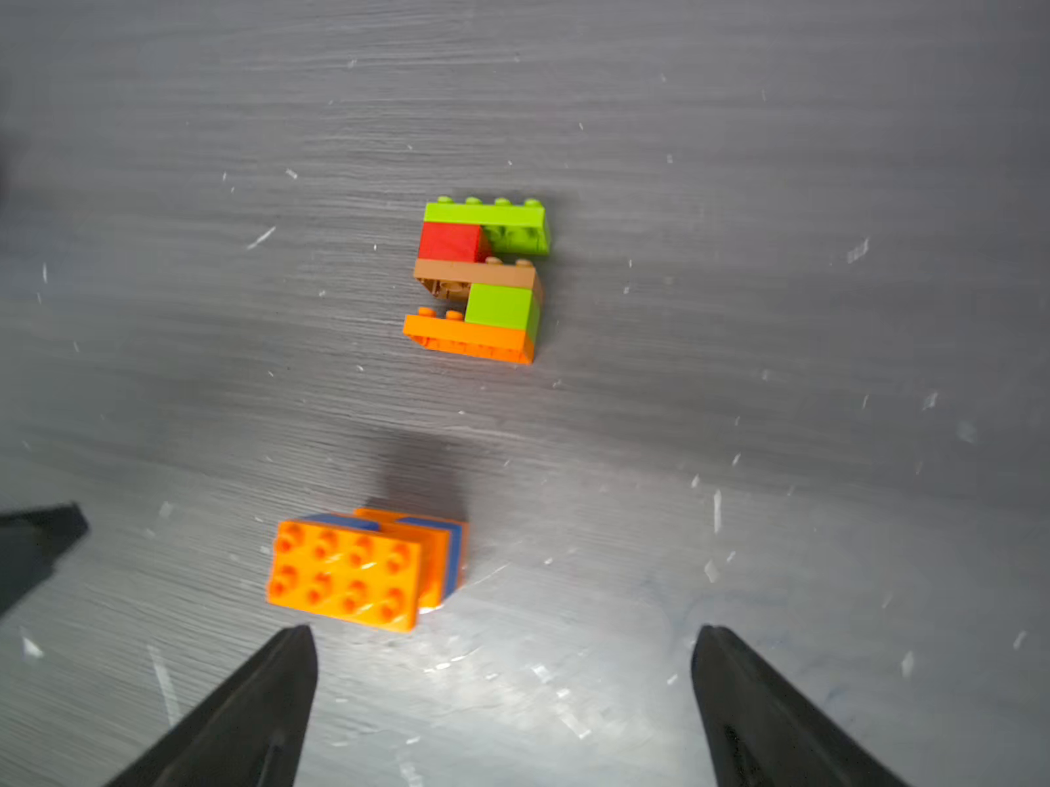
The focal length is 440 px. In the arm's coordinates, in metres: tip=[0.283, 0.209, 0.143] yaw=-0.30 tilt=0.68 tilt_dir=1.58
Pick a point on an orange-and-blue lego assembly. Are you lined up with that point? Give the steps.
Orange-and-blue lego assembly: at (371, 566)
Where the gripper would land if lowered vertically: (581, 551)
Gap right in the picture ≈ -0.073 m
Gap up in the picture ≈ 0.002 m
Picture right, in the arm's axes = (cos(yaw), sin(yaw)) = (cos(-0.30), sin(-0.30)) = (0.955, -0.296)
Picture up, in the arm's axes = (-sin(yaw), cos(yaw)) = (0.296, 0.955)
Move = gap right · picture right + gap up · picture up = -0.073 · (0.955, -0.296) + 0.002 · (0.296, 0.955) = (-0.069, 0.024) m
Goal = tip + move = (0.283, 0.209) + (-0.069, 0.024) = (0.214, 0.233) m
Length of the move = √((-0.069)² + 0.024²) = 0.073 m
Lined up (within 0.02 m)? 0.073 ≥ 0.02, so no
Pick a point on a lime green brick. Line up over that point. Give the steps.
Lime green brick: at (516, 227)
Where the gripper would land if lowered vertically: (581, 551)
Gap right in the picture ≈ -0.026 m
Gap up in the picture ≈ 0.148 m
Picture right, in the arm's axes = (cos(yaw), sin(yaw)) = (cos(-0.30), sin(-0.30)) = (0.955, -0.296)
Picture up, in the arm's axes = (-sin(yaw), cos(yaw)) = (0.296, 0.955)
Move = gap right · picture right + gap up · picture up = -0.026 · (0.955, -0.296) + 0.148 · (0.296, 0.955) = (0.019, 0.149) m
Goal = tip + move = (0.283, 0.209) + (0.019, 0.149) = (0.302, 0.358) m
Length of the move = √(0.019² + 0.149²) = 0.150 m
Lined up before moving (within 0.02 m)? 0.150 ≥ 0.02, so no
